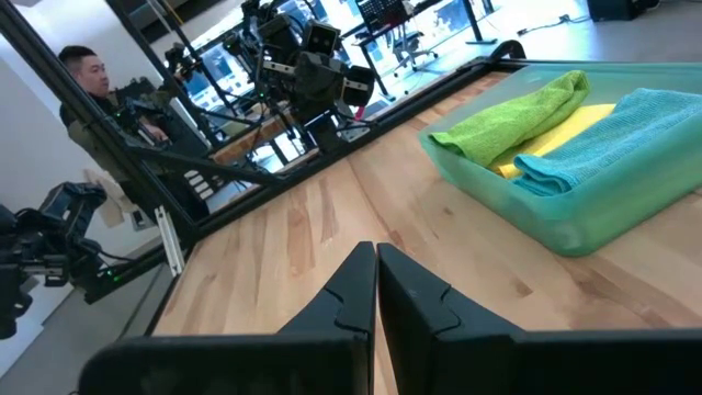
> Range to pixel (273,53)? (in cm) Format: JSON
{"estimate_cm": 57.5}
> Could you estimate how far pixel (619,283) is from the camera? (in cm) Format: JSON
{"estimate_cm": 24.1}
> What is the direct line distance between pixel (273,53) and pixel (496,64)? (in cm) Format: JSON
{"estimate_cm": 44.4}
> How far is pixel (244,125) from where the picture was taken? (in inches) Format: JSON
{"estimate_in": 75.5}
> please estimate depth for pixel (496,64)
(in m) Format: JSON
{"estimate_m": 0.717}
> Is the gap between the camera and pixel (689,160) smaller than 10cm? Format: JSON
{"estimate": false}
